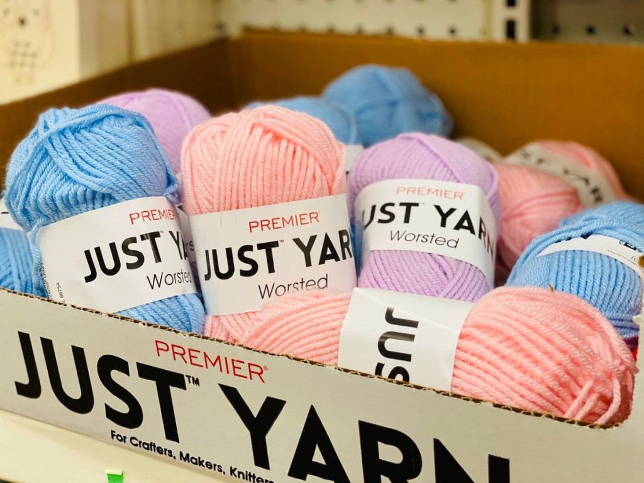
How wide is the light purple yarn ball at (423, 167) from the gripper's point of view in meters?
approx. 0.076 m
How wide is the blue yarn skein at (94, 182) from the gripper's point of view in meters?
approx. 0.074 m
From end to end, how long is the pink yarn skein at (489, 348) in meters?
approx. 0.155 m
